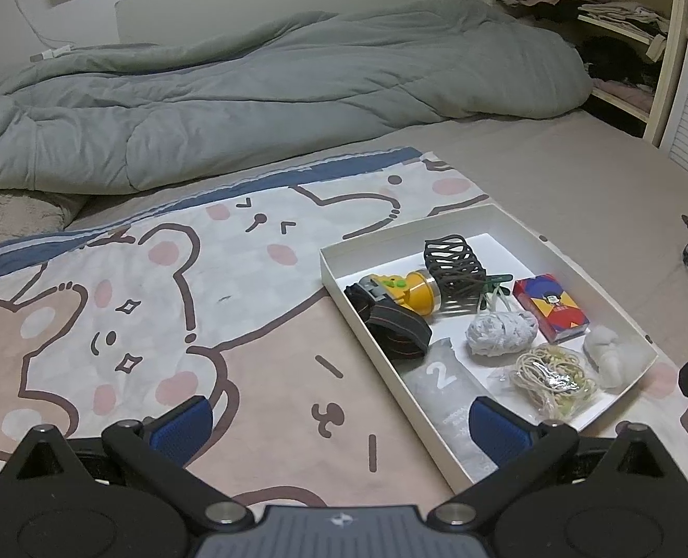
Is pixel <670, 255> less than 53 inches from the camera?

Yes

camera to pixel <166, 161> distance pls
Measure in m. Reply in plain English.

Looking through the camera, pixel <166, 161> is about 0.655 metres away.

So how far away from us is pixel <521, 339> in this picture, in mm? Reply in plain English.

In this image, the depth of pixel <521, 339> is roughly 358 millimetres.

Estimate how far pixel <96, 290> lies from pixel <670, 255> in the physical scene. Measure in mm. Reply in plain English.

distance from pixel <670, 255> to pixel <96, 290> is roughly 961 millimetres

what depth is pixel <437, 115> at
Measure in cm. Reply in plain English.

From where the picture was taken, pixel <437, 115> is about 89.9 centimetres away.

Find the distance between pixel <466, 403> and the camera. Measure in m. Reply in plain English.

In this image, the depth of pixel <466, 403> is roughly 0.317 metres.

